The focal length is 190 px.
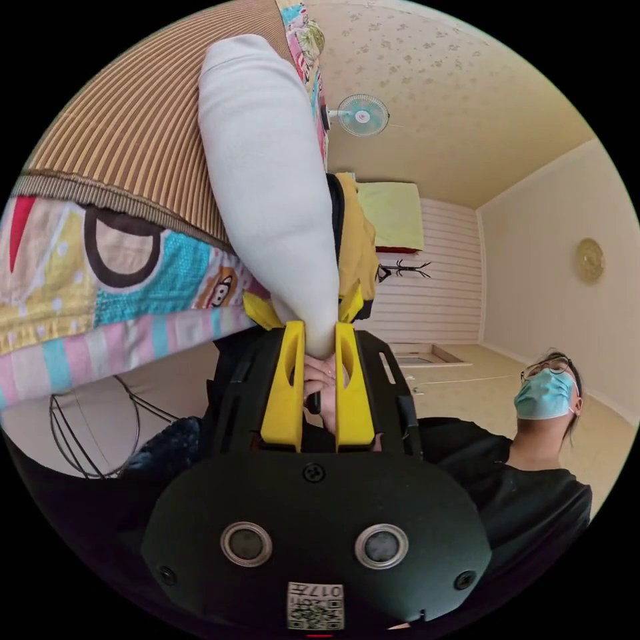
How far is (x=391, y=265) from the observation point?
3065 mm

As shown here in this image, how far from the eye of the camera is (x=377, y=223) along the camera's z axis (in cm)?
260.6

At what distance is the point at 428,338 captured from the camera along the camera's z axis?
333.3 cm

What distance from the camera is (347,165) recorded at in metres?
2.195

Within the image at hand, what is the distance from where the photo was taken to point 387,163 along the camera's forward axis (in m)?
2.080

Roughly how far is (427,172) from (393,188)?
2.088 feet

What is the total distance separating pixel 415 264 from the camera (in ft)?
9.946

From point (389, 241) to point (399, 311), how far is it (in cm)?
126.1

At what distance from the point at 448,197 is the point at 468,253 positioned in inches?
45.96

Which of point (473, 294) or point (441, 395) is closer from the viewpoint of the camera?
point (441, 395)

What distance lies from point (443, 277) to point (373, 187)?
2.022m

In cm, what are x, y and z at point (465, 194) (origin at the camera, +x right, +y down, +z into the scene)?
(263.7, -244.2, 236.0)

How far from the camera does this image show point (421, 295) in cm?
315.2

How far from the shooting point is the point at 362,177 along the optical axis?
2476 millimetres

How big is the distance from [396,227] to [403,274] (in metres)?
0.841

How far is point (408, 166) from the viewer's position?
2058 mm

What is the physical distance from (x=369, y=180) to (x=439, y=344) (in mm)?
3315

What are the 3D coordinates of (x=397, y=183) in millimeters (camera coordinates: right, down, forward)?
(1240, -2385, 2461)

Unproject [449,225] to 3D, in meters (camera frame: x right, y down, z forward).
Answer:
(2.427, -1.920, 2.814)
